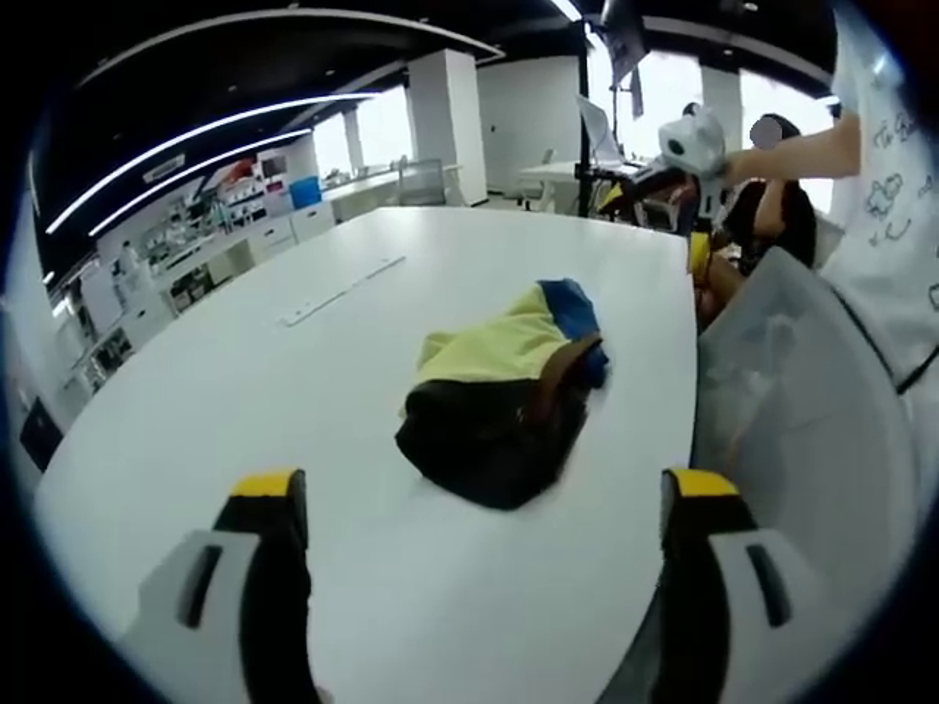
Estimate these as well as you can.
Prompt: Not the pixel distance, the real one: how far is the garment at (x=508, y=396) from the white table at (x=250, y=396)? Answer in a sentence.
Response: The straight-line distance between the garment at (x=508, y=396) and the white table at (x=250, y=396) is 13.5 inches.

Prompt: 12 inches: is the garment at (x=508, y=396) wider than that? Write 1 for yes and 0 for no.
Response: 0

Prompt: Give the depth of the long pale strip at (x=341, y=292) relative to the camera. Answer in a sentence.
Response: From the viewpoint of this photo, the long pale strip at (x=341, y=292) is 21.1 inches away.

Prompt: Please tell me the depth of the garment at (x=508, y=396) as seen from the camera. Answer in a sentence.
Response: Looking through the camera, the garment at (x=508, y=396) is about 9.2 inches away.

